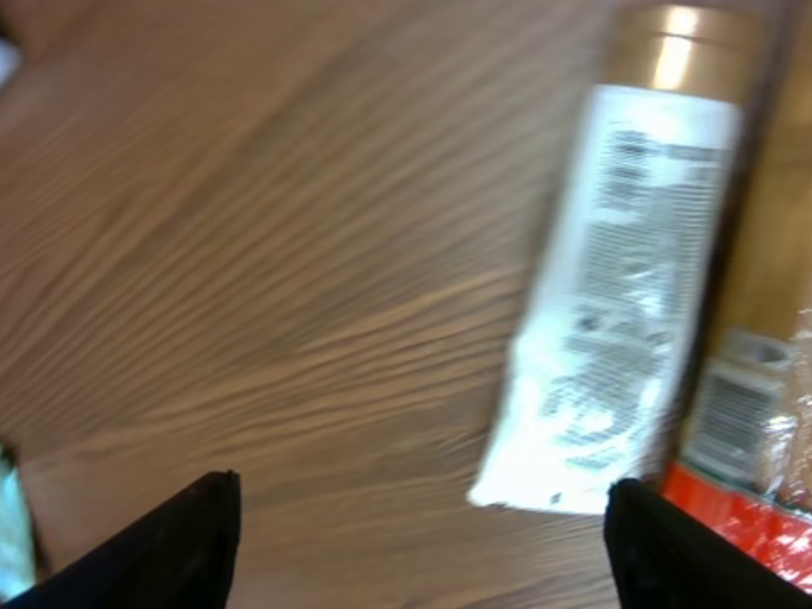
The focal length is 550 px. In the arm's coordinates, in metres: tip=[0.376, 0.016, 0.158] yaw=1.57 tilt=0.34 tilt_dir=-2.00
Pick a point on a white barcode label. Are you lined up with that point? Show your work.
White barcode label: at (740, 396)
Where the gripper would land: (531, 298)
Error right in the picture ~ 0.079 m
Error up in the picture ~ -0.030 m
Picture right, in the arm's axes = (cos(yaw), sin(yaw)) = (cos(1.57), sin(1.57)) = (0.001, 1.000)
Picture up, in the arm's axes = (-sin(yaw), cos(yaw)) = (-1.000, 0.001)
Move = error right * picture right + error up * picture up = 0.079 * (0.001, 1.000) + (-0.030) * (-1.000, 0.001) = (0.030, 0.079) m
Target = tip + move = (0.376, 0.016) + (0.030, 0.079) = (0.406, 0.095) m
Distance to move = sqrt(0.030**2 + 0.079**2) = 0.085 m
Lined up (within 0.02 m)? 0.085 >= 0.02, so no
